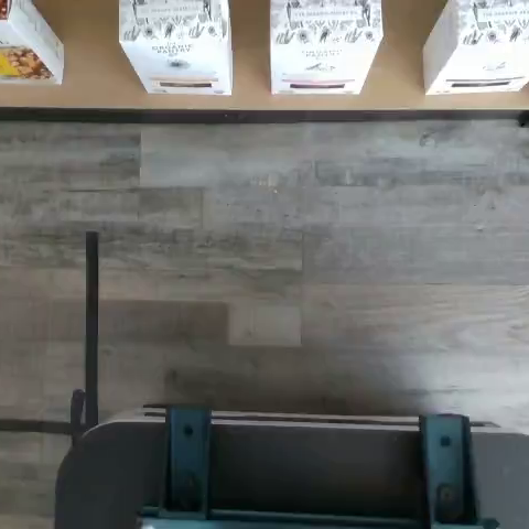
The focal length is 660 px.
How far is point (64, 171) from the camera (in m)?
1.023
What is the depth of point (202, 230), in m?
0.992
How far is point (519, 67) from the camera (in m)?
0.787
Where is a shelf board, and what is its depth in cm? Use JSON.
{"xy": [100, 77], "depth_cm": 95.0}
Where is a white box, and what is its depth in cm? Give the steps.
Position in the image: (176, 41)
Endpoints: (122, 47), (230, 47)
Size in pixels = 230 − 122 = 108 px
Actual size ≈ 12.6 cm
Depth = focal length × actual size ÷ size in pixels = 660 × 12.6 ÷ 108 = 77.0 cm
